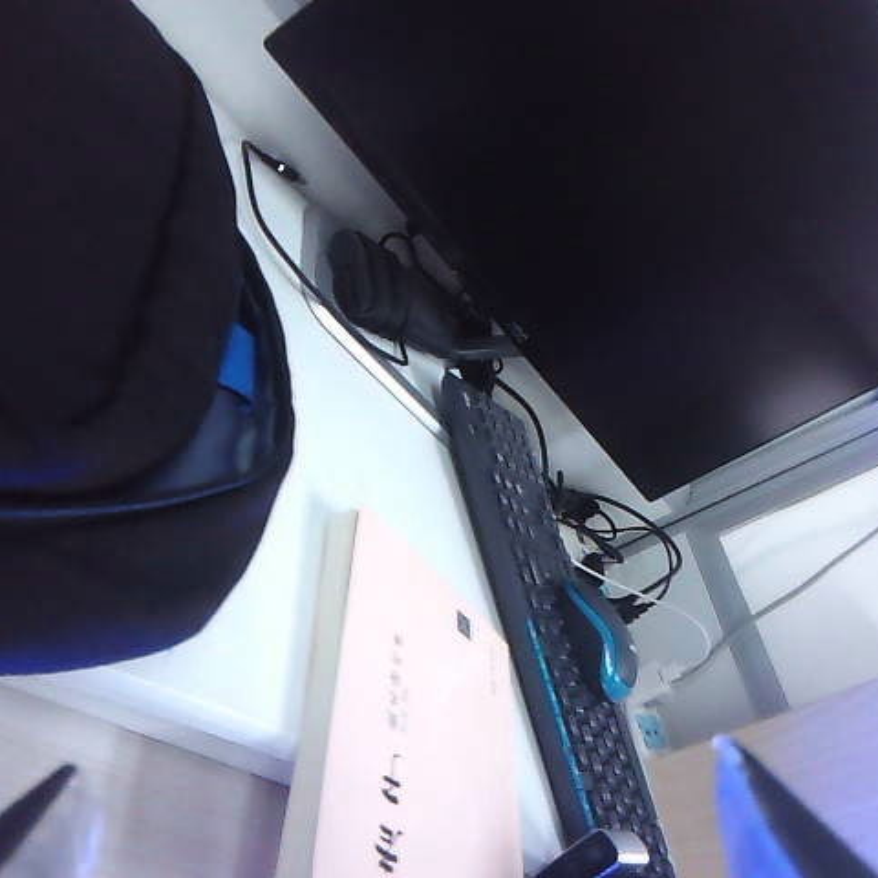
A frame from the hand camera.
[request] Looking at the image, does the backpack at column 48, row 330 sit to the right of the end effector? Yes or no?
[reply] no
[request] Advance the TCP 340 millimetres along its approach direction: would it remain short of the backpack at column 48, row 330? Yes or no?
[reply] no
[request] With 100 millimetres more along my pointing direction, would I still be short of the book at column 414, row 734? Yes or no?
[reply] yes
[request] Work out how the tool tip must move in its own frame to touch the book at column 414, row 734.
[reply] left: 26 millimetres; down: 242 millimetres; forward: 220 millimetres
